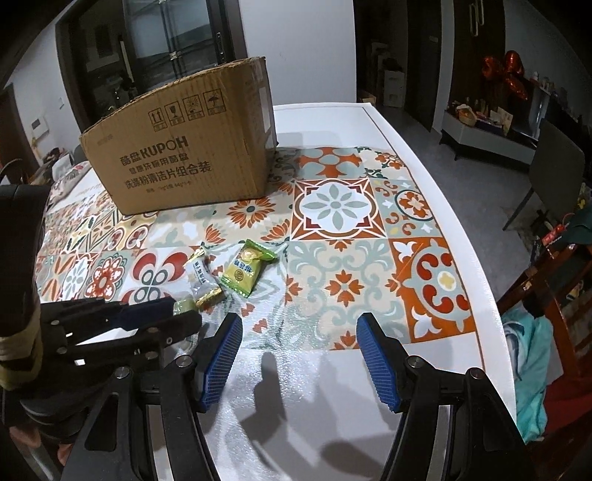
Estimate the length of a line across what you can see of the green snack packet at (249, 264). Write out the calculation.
Actual span ≈ 4.4 cm
Opposite edges: (232, 289), (263, 247)
Span in pixels = √((263 - 232)² + (289 - 247)²) = 52 px
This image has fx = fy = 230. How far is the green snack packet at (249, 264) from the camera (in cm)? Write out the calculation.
Distance from the camera = focal length × actual span / span in pixels = 230 × 4.4 / 52 = 19.5 cm
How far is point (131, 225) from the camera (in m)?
0.260
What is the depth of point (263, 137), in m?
0.234
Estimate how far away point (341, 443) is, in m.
0.105
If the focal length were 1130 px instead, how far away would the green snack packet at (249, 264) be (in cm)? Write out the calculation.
Distance from the camera = focal length × actual span / span in pixels = 1130 × 4.4 / 52 = 95.6 cm
